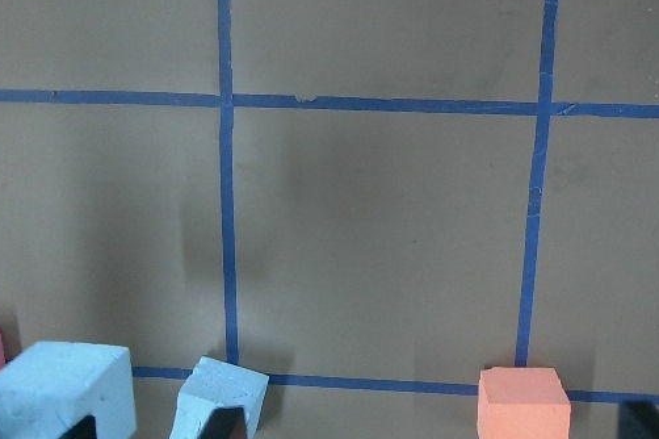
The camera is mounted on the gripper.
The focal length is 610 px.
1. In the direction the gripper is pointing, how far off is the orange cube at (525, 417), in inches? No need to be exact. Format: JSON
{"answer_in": 11}
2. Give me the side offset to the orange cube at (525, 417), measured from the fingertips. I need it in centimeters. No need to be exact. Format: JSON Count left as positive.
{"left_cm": -10}
